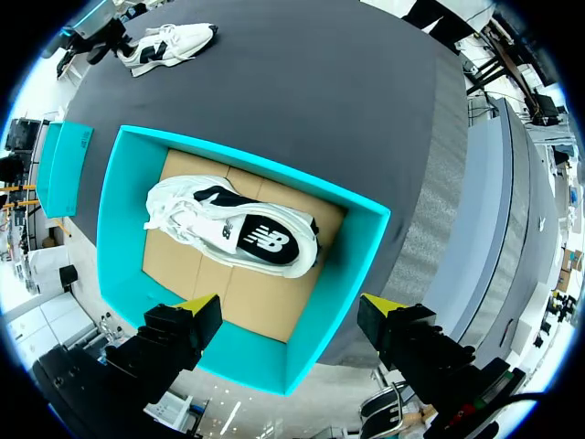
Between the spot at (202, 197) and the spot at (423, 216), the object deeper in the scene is the spot at (423, 216).
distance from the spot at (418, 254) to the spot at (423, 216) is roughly 7.7 cm
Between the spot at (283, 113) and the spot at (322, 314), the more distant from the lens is the spot at (283, 113).
